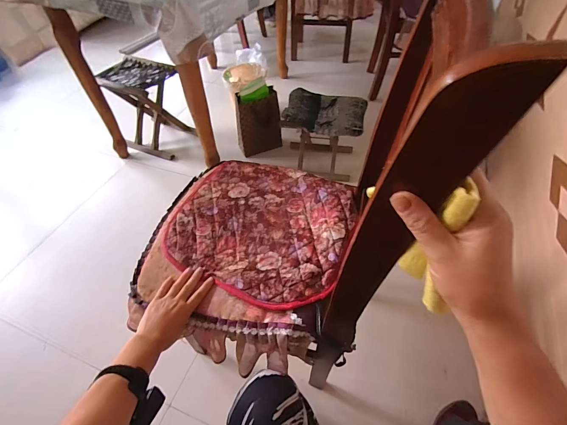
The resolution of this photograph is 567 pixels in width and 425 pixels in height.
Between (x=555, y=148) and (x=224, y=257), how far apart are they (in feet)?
2.955

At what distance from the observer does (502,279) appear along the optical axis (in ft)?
0.712

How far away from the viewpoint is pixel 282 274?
1.986ft

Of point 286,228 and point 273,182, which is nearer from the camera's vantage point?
point 286,228

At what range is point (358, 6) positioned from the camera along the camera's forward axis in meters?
1.754

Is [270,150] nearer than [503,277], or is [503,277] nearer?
[503,277]

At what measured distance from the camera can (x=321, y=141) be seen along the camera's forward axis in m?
1.448

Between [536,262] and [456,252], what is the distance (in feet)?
2.512

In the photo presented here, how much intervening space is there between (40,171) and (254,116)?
120.3 centimetres

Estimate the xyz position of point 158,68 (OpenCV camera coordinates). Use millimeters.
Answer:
(-553, -636, 1382)

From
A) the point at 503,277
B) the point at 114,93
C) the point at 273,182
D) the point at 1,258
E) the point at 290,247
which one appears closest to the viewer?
the point at 503,277

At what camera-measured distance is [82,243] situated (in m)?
1.246

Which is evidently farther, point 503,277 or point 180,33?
point 180,33

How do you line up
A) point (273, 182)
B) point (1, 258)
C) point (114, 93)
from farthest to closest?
1. point (1, 258)
2. point (114, 93)
3. point (273, 182)

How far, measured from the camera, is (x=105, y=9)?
0.803 m

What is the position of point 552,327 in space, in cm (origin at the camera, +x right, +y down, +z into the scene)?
(57.6, 24.7, 66.9)

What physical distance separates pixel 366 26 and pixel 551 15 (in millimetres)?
989

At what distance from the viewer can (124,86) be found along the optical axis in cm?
131.6

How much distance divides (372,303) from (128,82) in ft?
4.216

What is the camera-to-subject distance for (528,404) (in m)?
0.212

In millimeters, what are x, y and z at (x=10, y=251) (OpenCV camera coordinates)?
(-1405, 200, 1607)

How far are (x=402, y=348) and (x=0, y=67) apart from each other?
2651mm

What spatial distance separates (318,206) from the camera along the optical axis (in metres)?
0.704
